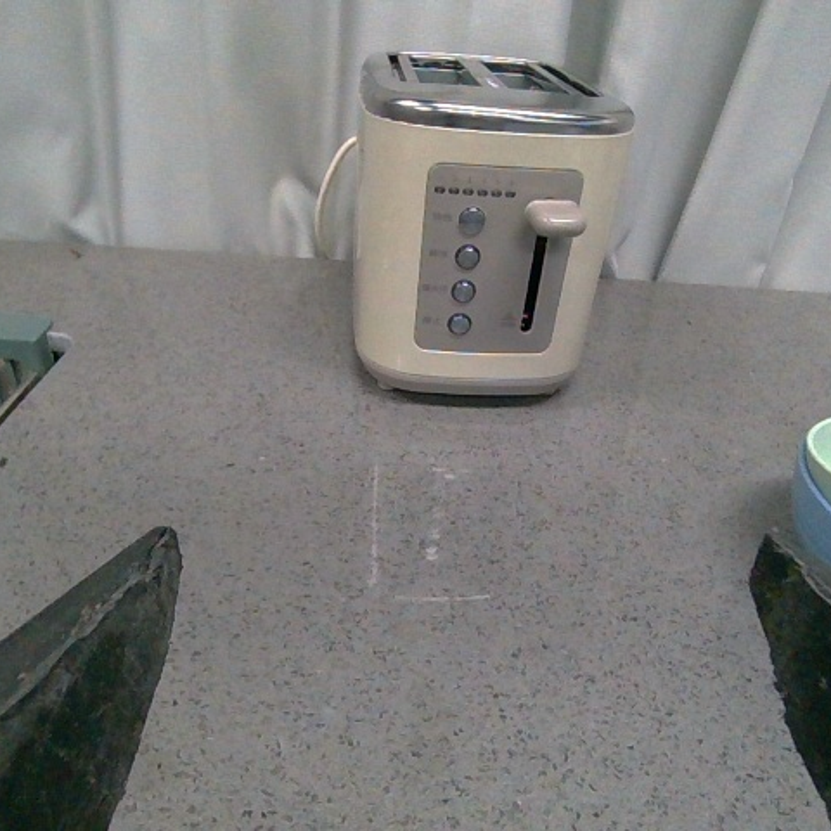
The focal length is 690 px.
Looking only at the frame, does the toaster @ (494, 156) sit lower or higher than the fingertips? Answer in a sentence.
The toaster @ (494, 156) is higher in the frame.
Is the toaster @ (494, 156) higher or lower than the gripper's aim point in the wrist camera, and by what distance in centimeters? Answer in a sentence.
Offset is 0.6 centimetres up.
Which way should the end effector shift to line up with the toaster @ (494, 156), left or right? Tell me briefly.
Right, no doubt.
